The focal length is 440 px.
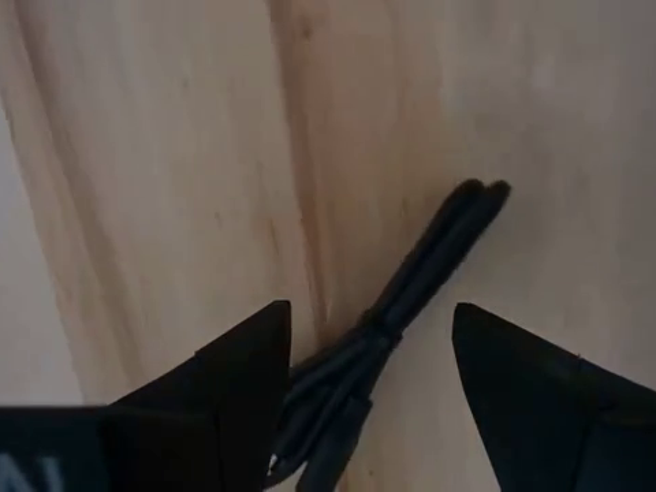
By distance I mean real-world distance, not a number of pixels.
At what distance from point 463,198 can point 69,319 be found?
0.15 metres

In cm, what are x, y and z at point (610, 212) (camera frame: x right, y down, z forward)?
(8.8, -1.0, 13.5)

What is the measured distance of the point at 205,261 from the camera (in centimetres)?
15.3

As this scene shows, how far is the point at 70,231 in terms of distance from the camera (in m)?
0.16

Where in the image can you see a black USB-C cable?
(412,295)

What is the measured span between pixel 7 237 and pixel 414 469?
17.1 centimetres

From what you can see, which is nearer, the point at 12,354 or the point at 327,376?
the point at 327,376

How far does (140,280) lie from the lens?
0.516 ft

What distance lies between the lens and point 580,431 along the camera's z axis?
2.37 inches

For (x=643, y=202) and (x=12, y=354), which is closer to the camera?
(x=643, y=202)

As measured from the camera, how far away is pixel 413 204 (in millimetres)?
141

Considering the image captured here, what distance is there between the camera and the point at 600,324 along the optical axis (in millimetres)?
143

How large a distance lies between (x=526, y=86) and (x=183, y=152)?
0.11 meters

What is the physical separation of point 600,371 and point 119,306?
0.15m

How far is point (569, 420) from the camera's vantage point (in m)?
0.06

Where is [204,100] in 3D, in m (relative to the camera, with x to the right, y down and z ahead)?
(-0.039, -0.046, 0.140)

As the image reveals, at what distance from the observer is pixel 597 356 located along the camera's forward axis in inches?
5.72
